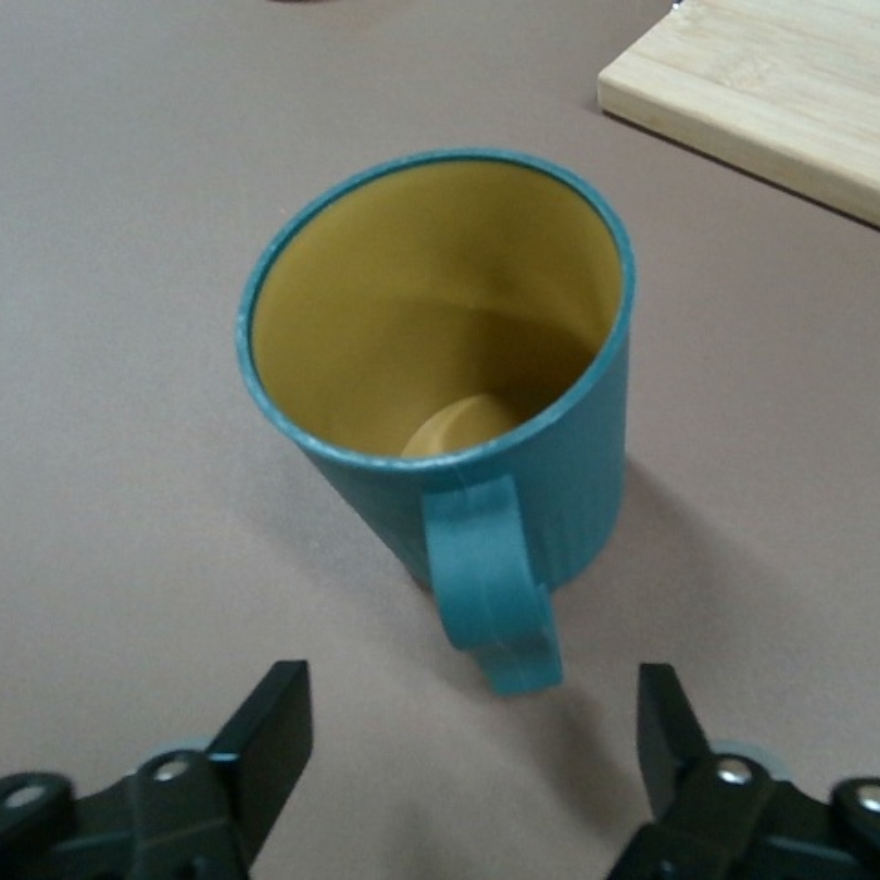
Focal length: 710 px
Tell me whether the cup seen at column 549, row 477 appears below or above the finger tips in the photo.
above
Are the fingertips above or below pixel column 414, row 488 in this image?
below
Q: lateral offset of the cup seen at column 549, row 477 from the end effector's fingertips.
right 1.7 cm
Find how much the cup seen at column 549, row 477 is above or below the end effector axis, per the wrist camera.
up 5.8 cm
